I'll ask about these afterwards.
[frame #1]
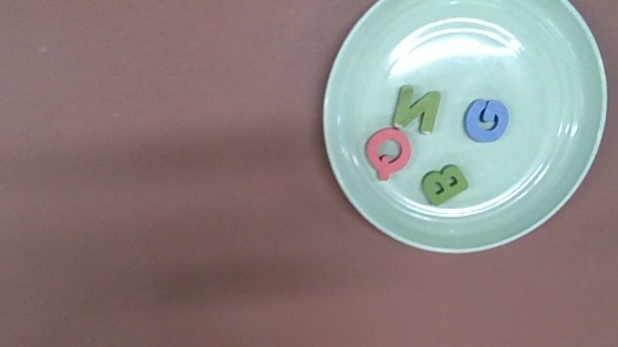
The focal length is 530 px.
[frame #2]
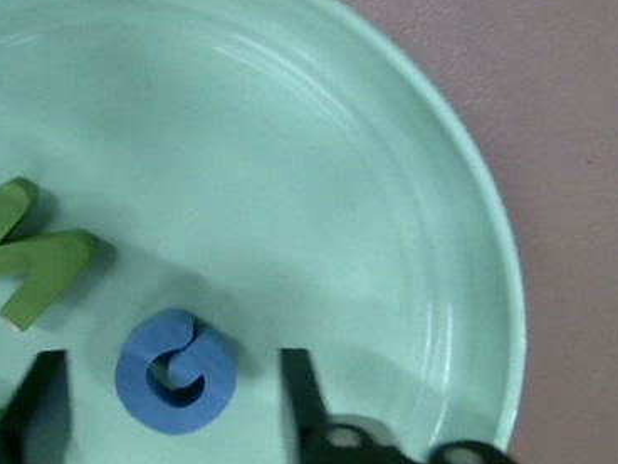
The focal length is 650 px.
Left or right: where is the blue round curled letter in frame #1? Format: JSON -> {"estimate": "right"}
